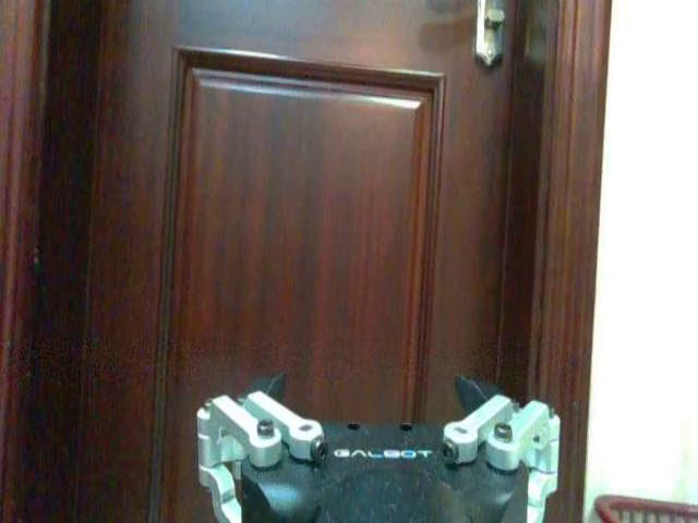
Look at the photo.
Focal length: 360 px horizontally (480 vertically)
[request] Depth to the spot at pixel (x=532, y=34), please.
[reply] Approx. 53.5 cm.
[request] the spot at pixel (x=536, y=138) further than 80 cm from cam
Answer yes or no.
[reply] No.
[request] What is the distance between the camera and the spot at pixel (x=416, y=156)?
[reply] Approx. 58.3 cm.
[request] Could you work out the distance between the spot at pixel (x=532, y=34) and the spot at pixel (x=536, y=138)?
[reply] Approx. 12.8 cm.
[request] How far is the spot at pixel (x=446, y=268) from me, looking through this camera?
[reply] Approx. 58.2 cm.
[request] Checking: how far is the spot at pixel (x=12, y=45) from my camera right now?
[reply] Approx. 45.0 cm.
[request] Checking: how far is the spot at pixel (x=22, y=413) from my camera right now?
[reply] Approx. 47.2 cm.
[request] Where along the depth axis is the spot at pixel (x=197, y=372), counting from the camera?
[reply] Approx. 57.1 cm.
